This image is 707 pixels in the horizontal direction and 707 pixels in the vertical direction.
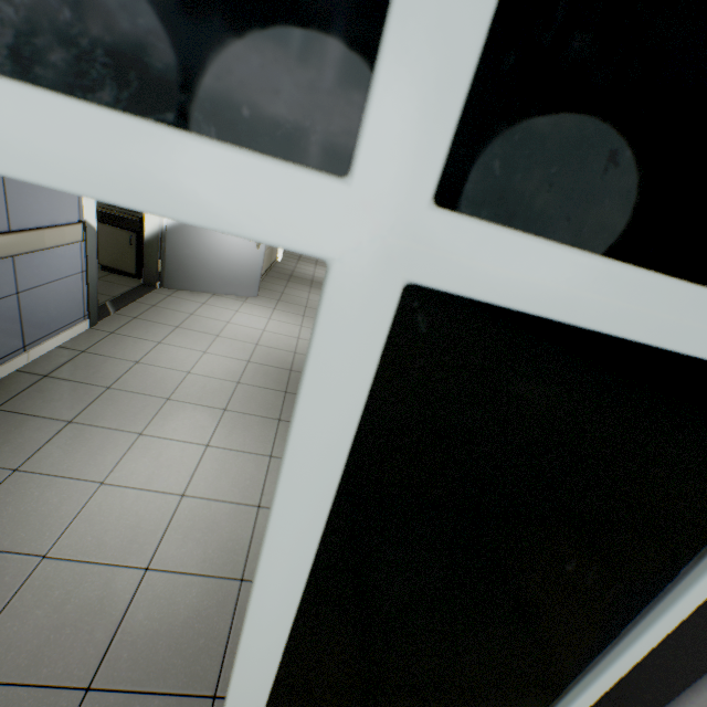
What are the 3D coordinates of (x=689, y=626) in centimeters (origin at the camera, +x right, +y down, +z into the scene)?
(57, 46, 60)

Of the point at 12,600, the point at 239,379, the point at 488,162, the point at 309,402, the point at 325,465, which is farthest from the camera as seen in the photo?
the point at 239,379

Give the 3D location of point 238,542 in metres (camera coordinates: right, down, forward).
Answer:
(-0.70, 1.15, 2.15)

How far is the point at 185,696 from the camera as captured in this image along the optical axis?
149cm

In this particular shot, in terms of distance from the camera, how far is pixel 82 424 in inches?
104

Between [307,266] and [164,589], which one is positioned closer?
[164,589]

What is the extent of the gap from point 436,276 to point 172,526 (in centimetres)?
242

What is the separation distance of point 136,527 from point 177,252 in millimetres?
4266

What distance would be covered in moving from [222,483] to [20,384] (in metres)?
1.91

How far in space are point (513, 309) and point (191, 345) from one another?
4285mm

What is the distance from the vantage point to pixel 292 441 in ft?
1.34

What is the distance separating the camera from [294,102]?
30 cm

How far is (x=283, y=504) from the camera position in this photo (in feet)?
1.48

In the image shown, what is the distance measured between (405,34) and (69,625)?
2.38 m

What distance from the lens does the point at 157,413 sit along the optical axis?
2.96 meters

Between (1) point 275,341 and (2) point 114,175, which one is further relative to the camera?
(1) point 275,341

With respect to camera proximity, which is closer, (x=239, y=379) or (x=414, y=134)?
(x=414, y=134)

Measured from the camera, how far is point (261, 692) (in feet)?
2.11

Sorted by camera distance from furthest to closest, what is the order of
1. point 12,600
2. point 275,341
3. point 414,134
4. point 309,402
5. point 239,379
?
point 275,341, point 239,379, point 12,600, point 309,402, point 414,134

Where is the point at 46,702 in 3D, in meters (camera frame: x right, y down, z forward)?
(-1.19, 1.36, 1.38)

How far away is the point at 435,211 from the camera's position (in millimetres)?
312

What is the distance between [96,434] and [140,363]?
3.56ft

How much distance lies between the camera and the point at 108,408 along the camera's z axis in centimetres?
288
